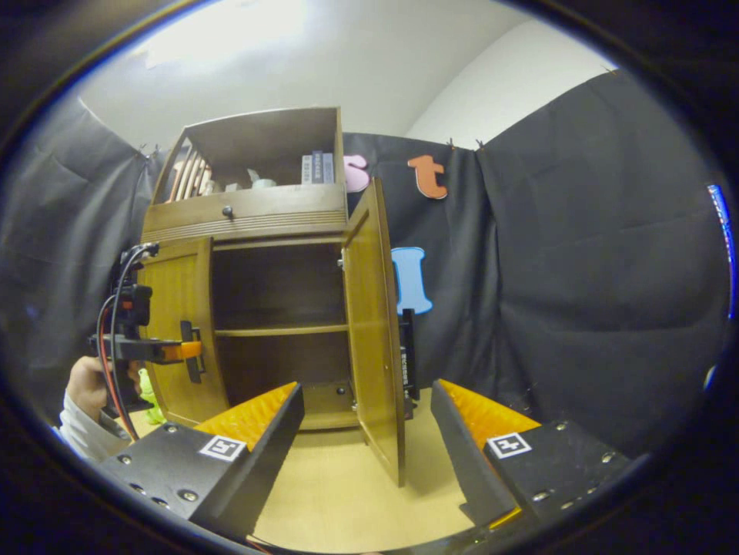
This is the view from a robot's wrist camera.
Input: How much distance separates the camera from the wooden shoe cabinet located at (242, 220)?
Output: Approx. 49.6 cm
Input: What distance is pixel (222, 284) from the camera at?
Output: Approx. 76.1 cm
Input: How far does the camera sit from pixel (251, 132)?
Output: Approx. 66.5 cm
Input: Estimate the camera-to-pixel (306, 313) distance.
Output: Approx. 82.6 cm
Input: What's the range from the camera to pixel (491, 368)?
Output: Approx. 98.1 cm
